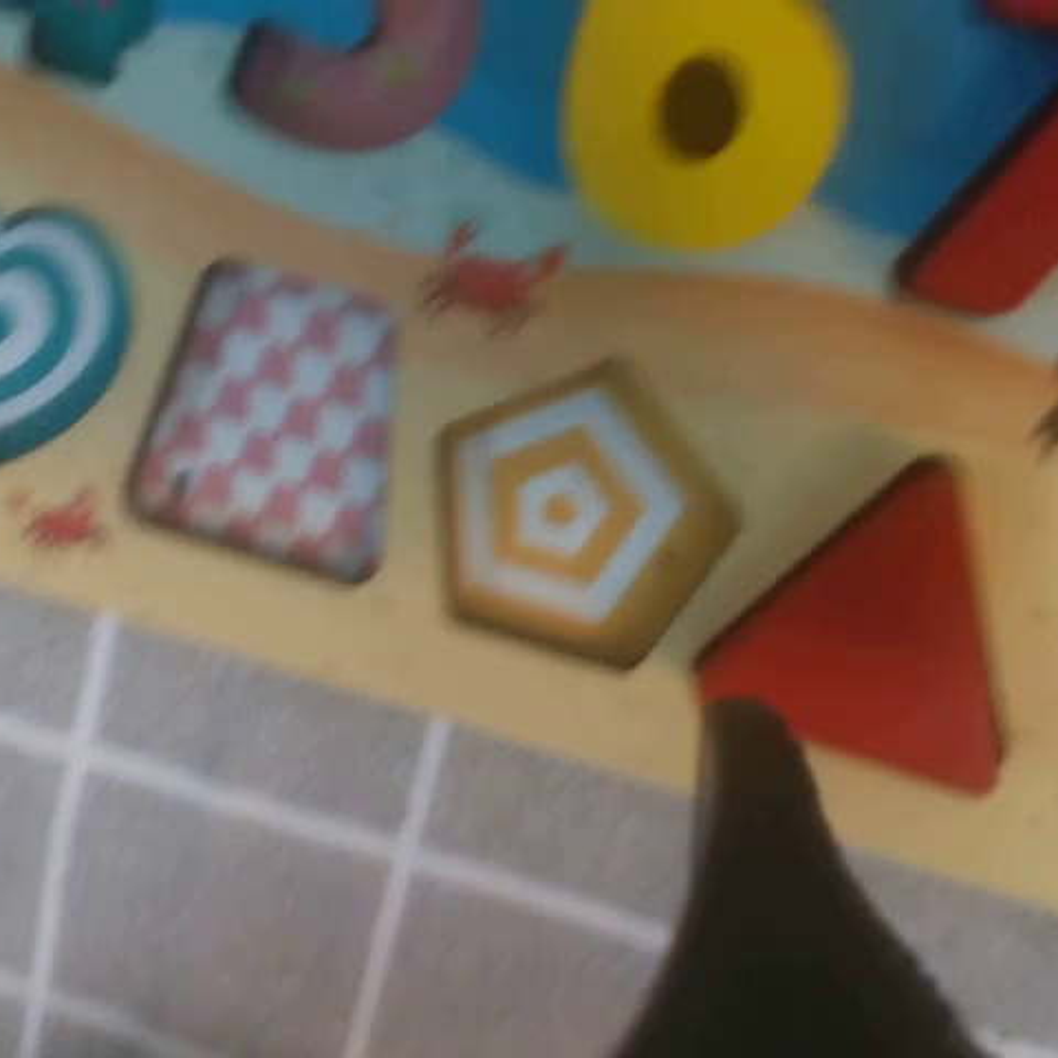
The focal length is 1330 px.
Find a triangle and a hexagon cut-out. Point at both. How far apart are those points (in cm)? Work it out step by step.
Triangle: at (880, 640), depth ≈ 15.7 cm
Hexagon cut-out: at (560, 514), depth ≈ 16.3 cm
Offset in the image plane ≈ 4.0 cm
Depth offset = 16.3 − 15.7 = 0.6 cm
Straight-line distance = √(offset in the image plane² + depth offset²) = √(4.0² + 0.6²) = 4.0 cm
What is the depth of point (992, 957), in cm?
16.5
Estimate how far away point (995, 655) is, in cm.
15.4
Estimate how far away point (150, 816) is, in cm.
18.8
